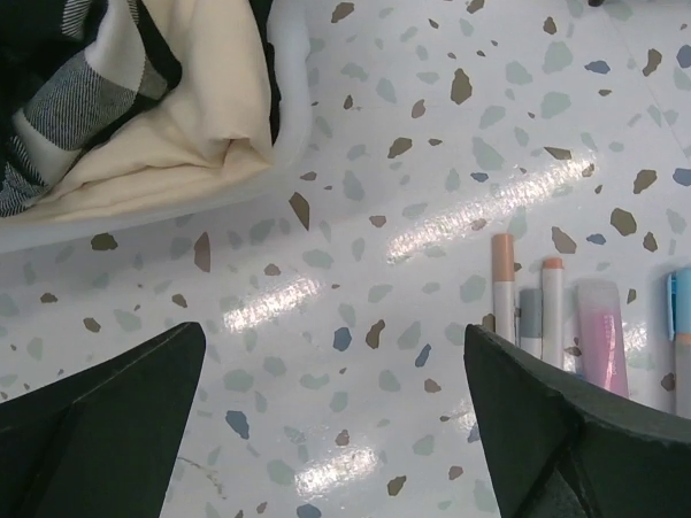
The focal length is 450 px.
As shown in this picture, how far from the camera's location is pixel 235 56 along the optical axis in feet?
0.578

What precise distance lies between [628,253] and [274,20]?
0.252 m

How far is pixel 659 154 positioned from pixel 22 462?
34.8 cm

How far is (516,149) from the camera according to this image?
11.60 inches

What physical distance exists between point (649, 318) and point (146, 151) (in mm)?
303

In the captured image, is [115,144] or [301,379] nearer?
[115,144]

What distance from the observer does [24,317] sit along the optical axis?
0.321 meters

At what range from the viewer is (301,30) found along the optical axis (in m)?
0.207

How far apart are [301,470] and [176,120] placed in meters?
0.226

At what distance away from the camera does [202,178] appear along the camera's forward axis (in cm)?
18.8

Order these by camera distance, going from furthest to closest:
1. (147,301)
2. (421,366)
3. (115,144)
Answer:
(147,301) → (421,366) → (115,144)

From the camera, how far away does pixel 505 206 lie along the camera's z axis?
0.293 m

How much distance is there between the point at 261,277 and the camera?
0.306 metres

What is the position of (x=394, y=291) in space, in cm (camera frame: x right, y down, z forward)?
(3.3, 2.1, 29.6)

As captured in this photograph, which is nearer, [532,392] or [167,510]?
[532,392]

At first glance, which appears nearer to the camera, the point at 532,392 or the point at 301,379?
the point at 532,392

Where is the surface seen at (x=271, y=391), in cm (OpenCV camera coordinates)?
(-4.9, 8.8, 29.9)

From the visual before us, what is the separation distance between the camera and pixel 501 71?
300 mm

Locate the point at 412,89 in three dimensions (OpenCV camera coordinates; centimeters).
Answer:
(4.6, -11.7, 30.5)

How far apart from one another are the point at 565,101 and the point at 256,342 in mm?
262

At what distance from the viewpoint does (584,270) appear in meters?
0.284

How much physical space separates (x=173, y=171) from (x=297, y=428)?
0.609ft

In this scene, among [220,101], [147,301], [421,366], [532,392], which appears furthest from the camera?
[147,301]
